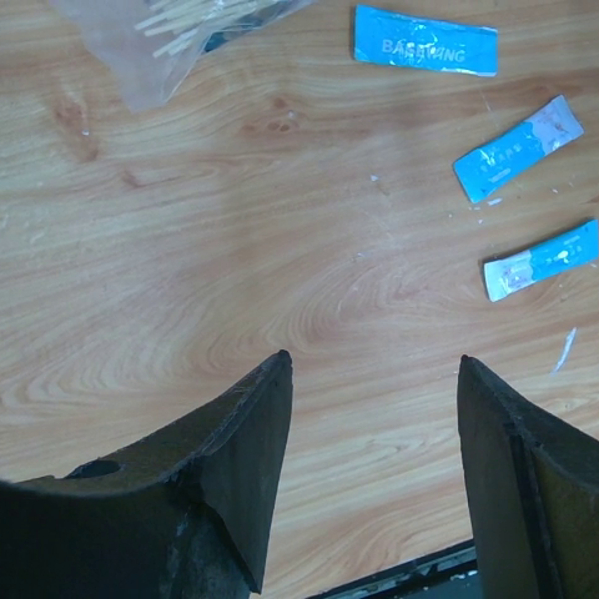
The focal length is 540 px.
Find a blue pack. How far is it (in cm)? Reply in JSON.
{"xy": [399, 40], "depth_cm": 26.3}
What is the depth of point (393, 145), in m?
0.278
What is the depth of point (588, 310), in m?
0.334
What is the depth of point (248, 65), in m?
0.251
